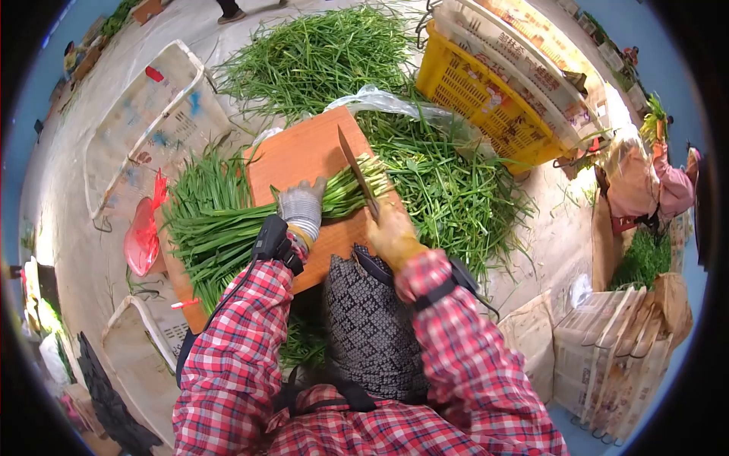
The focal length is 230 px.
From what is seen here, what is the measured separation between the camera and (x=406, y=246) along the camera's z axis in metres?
0.33

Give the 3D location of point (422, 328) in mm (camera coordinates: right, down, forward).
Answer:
(85, 152, 277)

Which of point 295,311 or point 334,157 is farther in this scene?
point 295,311

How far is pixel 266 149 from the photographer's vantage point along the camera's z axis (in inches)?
19.54

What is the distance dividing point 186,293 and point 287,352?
0.40m

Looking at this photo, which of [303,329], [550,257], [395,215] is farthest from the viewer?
[550,257]

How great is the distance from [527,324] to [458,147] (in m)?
0.82

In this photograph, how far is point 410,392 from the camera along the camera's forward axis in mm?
298

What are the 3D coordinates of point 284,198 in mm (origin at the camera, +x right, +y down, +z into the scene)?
(-135, -29, 410)

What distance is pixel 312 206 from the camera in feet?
1.34

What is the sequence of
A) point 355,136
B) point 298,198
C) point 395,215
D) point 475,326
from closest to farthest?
point 475,326
point 395,215
point 298,198
point 355,136

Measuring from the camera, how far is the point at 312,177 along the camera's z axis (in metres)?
0.49

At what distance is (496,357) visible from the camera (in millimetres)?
211

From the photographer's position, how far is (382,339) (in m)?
0.33

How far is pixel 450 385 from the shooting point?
21.9 cm

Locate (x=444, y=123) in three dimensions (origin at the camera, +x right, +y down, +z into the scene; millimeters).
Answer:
(265, -281, 644)

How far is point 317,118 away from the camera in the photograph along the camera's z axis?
51.2 cm

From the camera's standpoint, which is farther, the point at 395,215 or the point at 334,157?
the point at 334,157

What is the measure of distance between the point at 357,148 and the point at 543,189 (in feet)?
3.09

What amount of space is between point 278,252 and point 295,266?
4.6 centimetres

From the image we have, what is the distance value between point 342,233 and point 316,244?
0.194 ft

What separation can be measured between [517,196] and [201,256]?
3.618ft

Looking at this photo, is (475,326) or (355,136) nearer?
(475,326)
